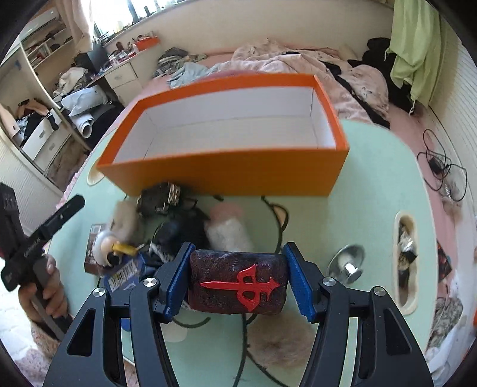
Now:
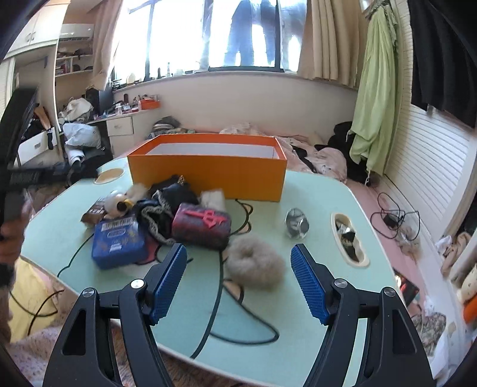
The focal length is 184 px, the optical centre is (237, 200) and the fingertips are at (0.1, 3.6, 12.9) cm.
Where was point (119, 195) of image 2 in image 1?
[106, 240]
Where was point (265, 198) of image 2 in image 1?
[308, 193]
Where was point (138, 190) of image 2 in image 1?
[125, 212]
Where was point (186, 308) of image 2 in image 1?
[207, 374]
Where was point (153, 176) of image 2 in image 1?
[141, 181]
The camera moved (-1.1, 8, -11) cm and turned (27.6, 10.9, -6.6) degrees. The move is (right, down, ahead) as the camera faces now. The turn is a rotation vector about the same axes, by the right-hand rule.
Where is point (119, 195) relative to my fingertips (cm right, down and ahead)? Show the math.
Same point in image 1: (106, 240)
Lens distortion: large, but it has little effect on this depth
With the camera's turn undone = (106, 240) rotated by (-27.6, -10.9, 6.6) degrees = (-20, 348)
Parallax in y = 348 - 195 = 153 px
Pixels from centre = 348 - 200 = 148 px
Depth = (focal length * move down - pixels from centre * move ahead) / parallax = (184 * 8 - 148 * (-11)) / 153 = (1472 - (-1628)) / 153 = 3100 / 153 = 20.3 cm
Right of the camera ~ -15.1 cm
Down from the camera ~ -0.6 cm
Offset = (right, down, depth) - fingertips = (-15.1, -0.6, 20.3) - (0.1, 3.6, 12.9) = (-15.2, -4.2, 7.4) cm
Would closing now pinch that exact spot? no
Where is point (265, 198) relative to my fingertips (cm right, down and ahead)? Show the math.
Same point in image 1: (308, 193)
Lens distortion: small
With the camera's turn undone = (308, 193) rotated by (-27.6, -10.9, 6.6) degrees = (270, 292)
Parallax in y = 292 - 198 = 94 px
Pixels from centre = 292 - 200 = 92 px
Depth = (focal length * move down - pixels from centre * move ahead) / parallax = (184 * 8 - 92 * (-11)) / 94 = (1472 - (-1012)) / 94 = 2484 / 94 = 26.4 cm
Right of the camera = (x - centre x) * depth / focal length = (265 - 237) * 26.4 / 184 = 4.0 cm
Down from the camera = (y - centre y) * depth / focal length = (198 - 200) * 26.4 / 184 = -0.3 cm
Offset = (right, down, depth) - fingertips = (4.0, -0.3, 26.4) - (0.1, 3.6, 12.9) = (3.9, -3.9, 13.5) cm
Would closing now pinch that exact spot? no
